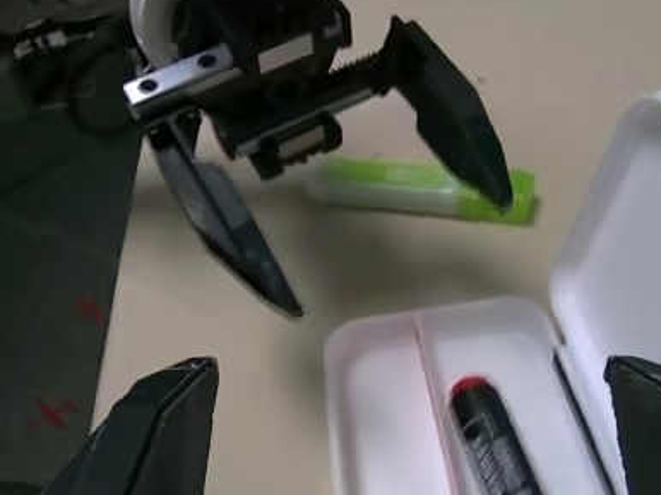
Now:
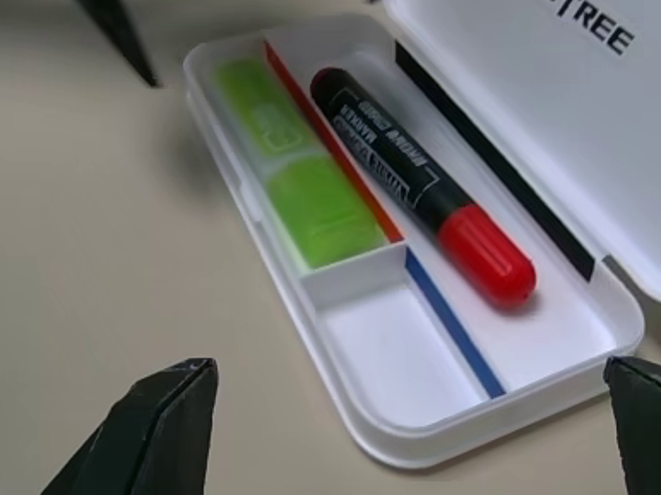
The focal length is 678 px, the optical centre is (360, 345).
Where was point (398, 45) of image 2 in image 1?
[555, 351]
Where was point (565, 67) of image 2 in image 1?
out of view
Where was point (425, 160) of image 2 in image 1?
out of view
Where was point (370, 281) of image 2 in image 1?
out of view
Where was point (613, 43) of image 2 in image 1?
out of view
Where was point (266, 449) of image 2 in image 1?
out of view
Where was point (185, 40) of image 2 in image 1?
[343, 294]
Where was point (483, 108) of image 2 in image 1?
hidden
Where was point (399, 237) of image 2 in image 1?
out of view
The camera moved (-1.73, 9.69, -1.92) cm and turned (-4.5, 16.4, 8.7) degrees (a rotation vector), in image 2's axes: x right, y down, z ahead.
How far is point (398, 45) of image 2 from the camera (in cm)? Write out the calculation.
Same point in image 1: (555, 351)
Lens distortion: small
Without the rotation = (555, 351) rotated by (4.5, -16.4, -8.7) degrees = (351, 284)
Parallax in y = 284 − 45 = 239 px
Pixels from centre = 284 − 345 = -61 px
Depth = (focal length × move down − pixels from centre × move ahead) ÷ parallax = (678 × 9.69 − (-61) × (-1.92)) ÷ 239 = (6569.82 − 117.12) ÷ 239 = 6452.7 ÷ 239 = 27.0 cm
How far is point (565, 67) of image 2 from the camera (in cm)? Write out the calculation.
Same point in image 1: out of view, so can't triangulate
Depth ≈ 20.8 cm
